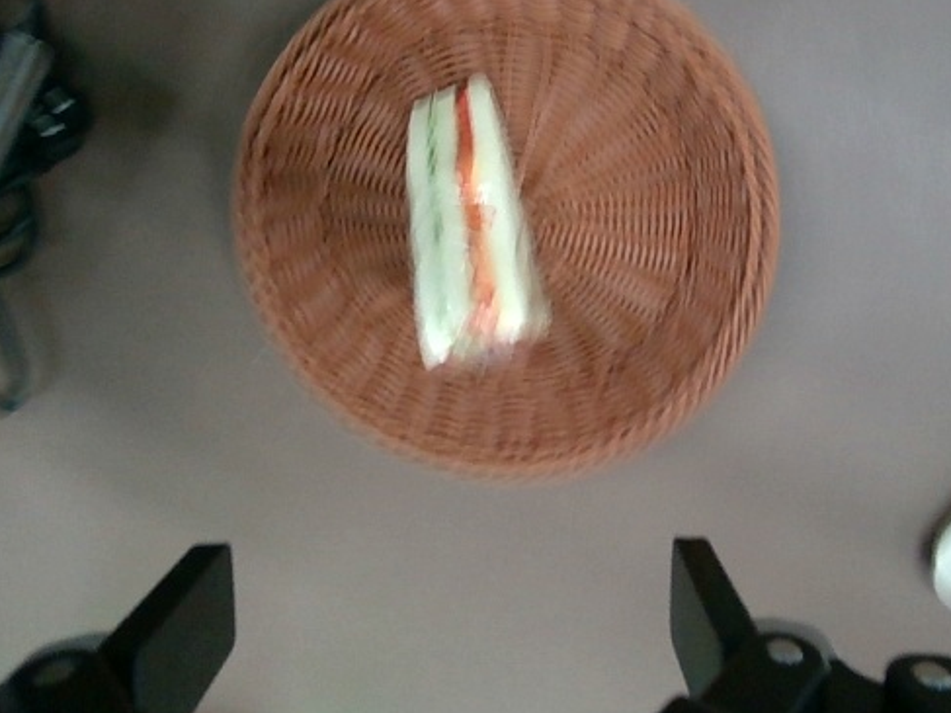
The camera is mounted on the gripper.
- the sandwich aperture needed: 2.2 inches
